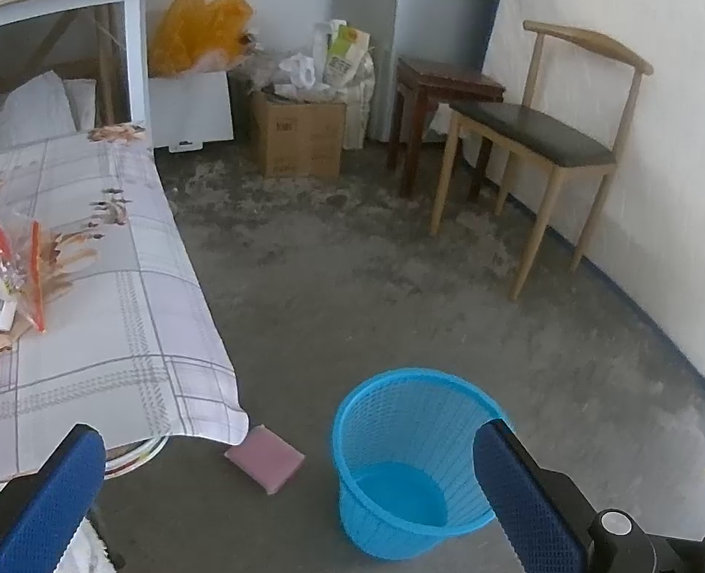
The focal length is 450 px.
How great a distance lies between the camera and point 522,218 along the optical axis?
5.058 ft

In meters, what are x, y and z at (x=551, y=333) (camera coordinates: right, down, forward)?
(0.510, 0.113, 1.077)

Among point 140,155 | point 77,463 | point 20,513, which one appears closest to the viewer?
point 20,513

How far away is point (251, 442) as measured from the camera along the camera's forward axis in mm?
716

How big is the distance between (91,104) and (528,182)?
59.19 inches

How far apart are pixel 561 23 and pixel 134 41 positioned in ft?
4.44

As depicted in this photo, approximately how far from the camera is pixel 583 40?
1.03m

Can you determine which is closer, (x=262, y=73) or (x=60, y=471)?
(x=60, y=471)

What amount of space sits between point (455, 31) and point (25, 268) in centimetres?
184.0

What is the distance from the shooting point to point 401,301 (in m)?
1.09

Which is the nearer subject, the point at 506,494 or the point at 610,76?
the point at 506,494

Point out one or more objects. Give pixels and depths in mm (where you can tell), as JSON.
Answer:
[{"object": "blue mesh basket", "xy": [416, 462]}, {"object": "table", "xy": [104, 293], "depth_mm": 296}]

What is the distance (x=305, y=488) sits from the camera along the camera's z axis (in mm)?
684

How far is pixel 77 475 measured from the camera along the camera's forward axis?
0.08m

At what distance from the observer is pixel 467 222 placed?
145.8 cm

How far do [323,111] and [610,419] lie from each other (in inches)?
49.46

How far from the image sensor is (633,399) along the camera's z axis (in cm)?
92.9

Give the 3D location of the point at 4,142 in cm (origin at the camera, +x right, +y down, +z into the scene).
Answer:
(-102.5, -45.5, 102.0)
